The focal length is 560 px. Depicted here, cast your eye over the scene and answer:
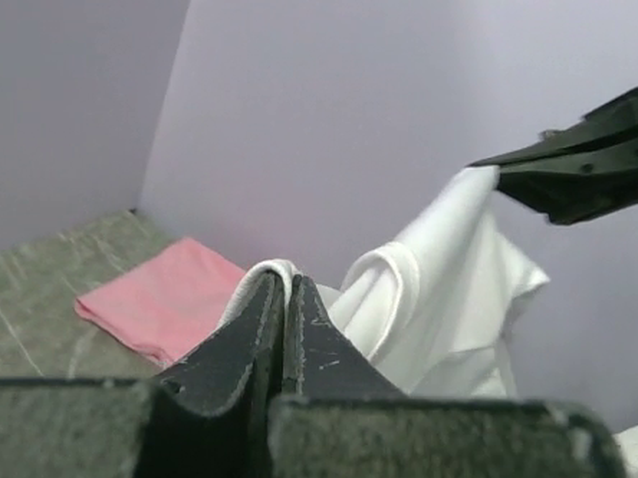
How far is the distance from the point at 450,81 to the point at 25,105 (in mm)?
598

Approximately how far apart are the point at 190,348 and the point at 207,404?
2.603 ft

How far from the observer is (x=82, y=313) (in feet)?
2.71

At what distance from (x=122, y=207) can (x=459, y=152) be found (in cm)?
66.1

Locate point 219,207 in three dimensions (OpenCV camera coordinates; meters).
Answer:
(-0.187, -0.060, 1.052)

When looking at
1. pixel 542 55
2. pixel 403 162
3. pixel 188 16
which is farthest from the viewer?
pixel 188 16

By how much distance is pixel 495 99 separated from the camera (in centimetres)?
77.5

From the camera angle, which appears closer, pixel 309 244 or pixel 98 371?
pixel 98 371

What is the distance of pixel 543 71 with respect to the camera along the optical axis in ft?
2.41

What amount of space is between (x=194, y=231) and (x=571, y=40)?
72.6cm

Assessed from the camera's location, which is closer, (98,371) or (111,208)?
(98,371)

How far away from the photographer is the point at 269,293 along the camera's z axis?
0.13 m

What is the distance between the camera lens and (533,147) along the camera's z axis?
40.7cm

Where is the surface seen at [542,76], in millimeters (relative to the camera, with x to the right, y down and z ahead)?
(296, -216, 737)

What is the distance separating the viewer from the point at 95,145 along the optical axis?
0.94m

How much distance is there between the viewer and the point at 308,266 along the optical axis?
3.310 ft

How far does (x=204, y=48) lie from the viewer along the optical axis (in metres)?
0.96

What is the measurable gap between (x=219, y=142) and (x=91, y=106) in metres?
0.23

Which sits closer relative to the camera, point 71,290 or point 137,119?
point 71,290

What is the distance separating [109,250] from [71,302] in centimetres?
15.9

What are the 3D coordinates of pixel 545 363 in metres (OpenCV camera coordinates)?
(0.346, 0.191, 0.867)

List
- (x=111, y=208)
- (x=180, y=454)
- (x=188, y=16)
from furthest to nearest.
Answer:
(x=111, y=208), (x=188, y=16), (x=180, y=454)

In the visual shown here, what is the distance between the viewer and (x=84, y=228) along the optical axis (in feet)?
3.31
